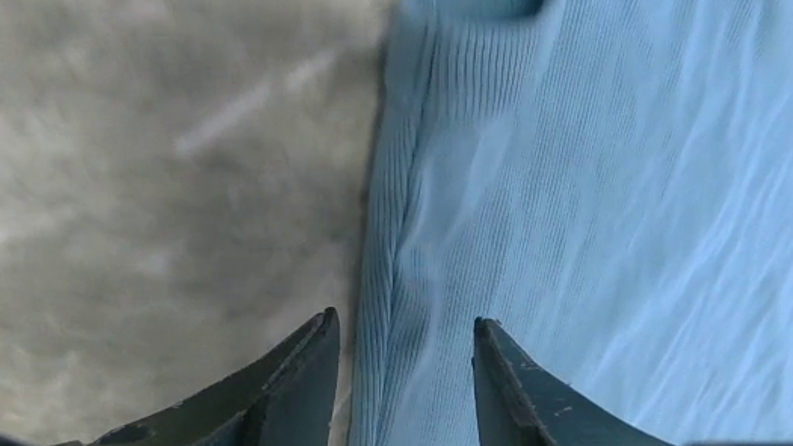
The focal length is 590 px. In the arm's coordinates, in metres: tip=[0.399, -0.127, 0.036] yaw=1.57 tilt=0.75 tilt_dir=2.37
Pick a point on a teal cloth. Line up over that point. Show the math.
Teal cloth: pixel (644, 164)
Going straight down, the gripper lands at: (370, 300)
Offset right in the picture ≈ 0.107 m
Offset up in the picture ≈ 0.027 m
Picture right, in the arm's axes = (cos(yaw), sin(yaw)) = (cos(1.57), sin(1.57)) = (0.001, 1.000)
Picture up, in the arm's axes = (-sin(yaw), cos(yaw)) = (-1.000, 0.001)
Move = offset right × picture right + offset up × picture up = 0.107 × (0.001, 1.000) + 0.027 × (-1.000, 0.001) = (-0.027, 0.107) m
Goal = tip + move = (0.399, -0.127) + (-0.027, 0.107) = (0.372, -0.020) m
Distance to move = √((-0.027)² + 0.107²) = 0.110 m
Already lined up (within 0.02 m)? 0.110 ≥ 0.02, so no
